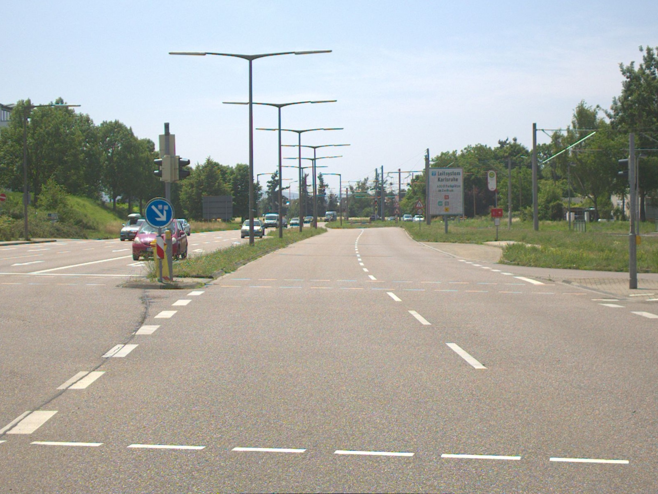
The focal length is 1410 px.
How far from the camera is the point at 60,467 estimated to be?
8.61 meters

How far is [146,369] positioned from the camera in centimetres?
1430

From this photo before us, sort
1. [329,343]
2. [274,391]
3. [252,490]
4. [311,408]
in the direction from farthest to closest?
[329,343] > [274,391] > [311,408] > [252,490]

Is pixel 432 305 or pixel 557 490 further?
pixel 432 305

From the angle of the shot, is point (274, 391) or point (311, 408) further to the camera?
point (274, 391)

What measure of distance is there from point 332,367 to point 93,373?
2.43 meters

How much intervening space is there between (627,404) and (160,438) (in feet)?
13.8

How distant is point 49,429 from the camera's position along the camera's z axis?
1030cm

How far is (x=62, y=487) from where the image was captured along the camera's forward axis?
8023 mm

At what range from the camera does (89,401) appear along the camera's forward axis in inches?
461

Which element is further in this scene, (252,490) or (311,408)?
(311,408)

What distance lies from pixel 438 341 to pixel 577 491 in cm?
980

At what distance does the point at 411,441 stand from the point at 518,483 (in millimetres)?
1373

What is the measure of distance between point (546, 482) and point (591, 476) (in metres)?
0.42

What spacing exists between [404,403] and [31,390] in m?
3.39

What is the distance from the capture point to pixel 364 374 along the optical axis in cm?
1375

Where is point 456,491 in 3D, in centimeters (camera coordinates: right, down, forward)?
(72, 137, 796)

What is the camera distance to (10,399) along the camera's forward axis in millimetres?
11889

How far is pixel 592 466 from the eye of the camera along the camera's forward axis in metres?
8.77

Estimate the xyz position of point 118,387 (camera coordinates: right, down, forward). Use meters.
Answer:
(-1.89, 1.26, 12.65)

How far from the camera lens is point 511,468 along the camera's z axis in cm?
864

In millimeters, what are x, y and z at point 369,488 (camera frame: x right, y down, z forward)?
(233, 1363, 8007)

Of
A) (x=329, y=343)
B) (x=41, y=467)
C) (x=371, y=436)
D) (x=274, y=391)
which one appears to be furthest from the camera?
(x=329, y=343)
